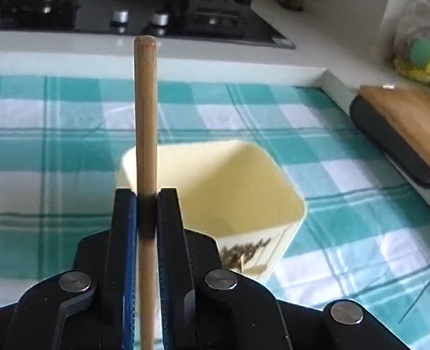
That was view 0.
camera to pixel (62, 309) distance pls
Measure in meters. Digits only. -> 0.069
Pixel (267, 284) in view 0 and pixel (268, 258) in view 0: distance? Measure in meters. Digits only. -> 0.085
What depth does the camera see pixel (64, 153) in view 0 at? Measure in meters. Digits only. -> 0.545
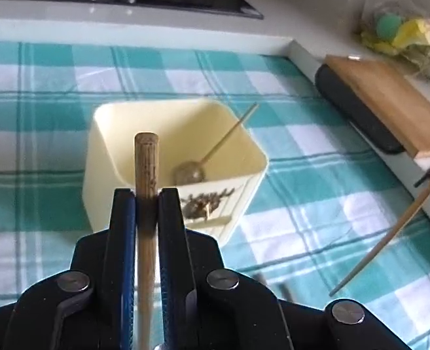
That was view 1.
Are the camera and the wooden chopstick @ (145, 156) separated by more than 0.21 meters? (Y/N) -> N.
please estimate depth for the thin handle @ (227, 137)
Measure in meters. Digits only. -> 0.457
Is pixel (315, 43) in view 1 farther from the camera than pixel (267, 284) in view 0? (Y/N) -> Y.
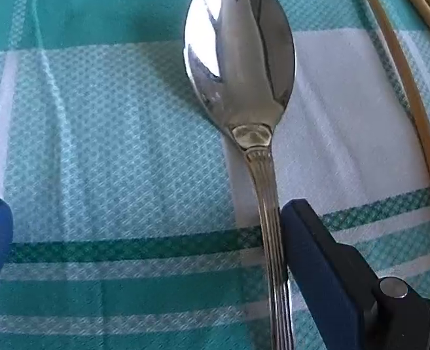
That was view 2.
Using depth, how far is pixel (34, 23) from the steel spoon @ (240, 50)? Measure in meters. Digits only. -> 0.084
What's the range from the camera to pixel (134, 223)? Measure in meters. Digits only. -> 0.121
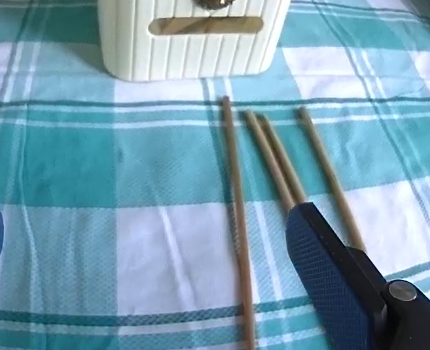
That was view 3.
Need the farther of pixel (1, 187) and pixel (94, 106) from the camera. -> pixel (94, 106)
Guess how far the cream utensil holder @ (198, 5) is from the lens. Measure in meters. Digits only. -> 0.289
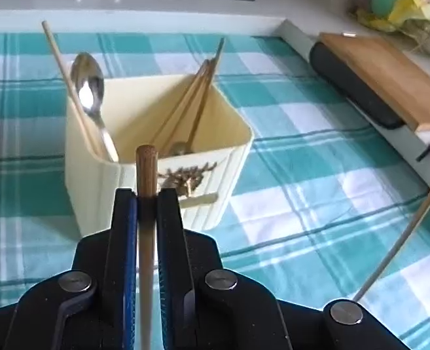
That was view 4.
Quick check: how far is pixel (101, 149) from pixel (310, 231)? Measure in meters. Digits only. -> 0.271
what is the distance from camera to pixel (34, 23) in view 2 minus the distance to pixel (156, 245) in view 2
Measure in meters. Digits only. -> 0.024
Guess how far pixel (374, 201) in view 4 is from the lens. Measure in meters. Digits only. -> 0.564
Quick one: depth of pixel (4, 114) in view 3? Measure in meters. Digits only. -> 0.290
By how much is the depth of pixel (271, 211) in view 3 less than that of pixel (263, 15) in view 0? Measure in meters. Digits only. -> 0.820
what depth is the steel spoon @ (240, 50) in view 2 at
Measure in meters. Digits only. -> 0.139
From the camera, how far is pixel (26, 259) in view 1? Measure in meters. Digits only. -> 0.383
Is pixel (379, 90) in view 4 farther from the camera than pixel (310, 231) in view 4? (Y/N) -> Y.
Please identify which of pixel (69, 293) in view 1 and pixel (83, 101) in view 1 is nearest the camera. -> pixel (69, 293) in view 1
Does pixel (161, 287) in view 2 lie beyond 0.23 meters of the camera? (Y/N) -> N.
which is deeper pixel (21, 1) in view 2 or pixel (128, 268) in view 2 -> pixel (21, 1) in view 2
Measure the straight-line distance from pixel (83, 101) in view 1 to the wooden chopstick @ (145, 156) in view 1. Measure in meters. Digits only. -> 0.517
